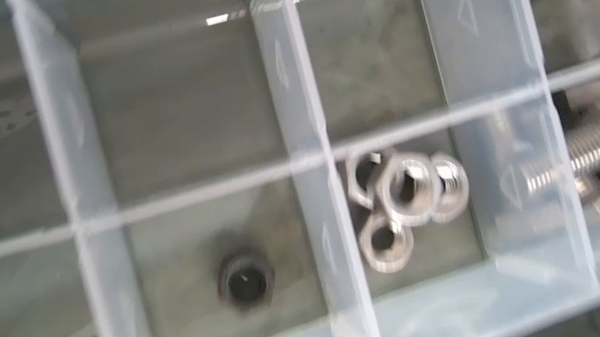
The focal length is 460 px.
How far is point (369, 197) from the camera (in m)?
0.18
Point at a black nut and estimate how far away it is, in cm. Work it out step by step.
Location: (244, 268)
Endpoints: (219, 279), (273, 279)
Apparent span = 273 − 219 = 54 px
Actual span ≈ 2.2 cm
Depth = focal length × actual span ÷ apparent span = 460 × 2.2 ÷ 54 = 18.7 cm
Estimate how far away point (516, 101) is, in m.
0.14
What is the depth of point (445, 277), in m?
0.19
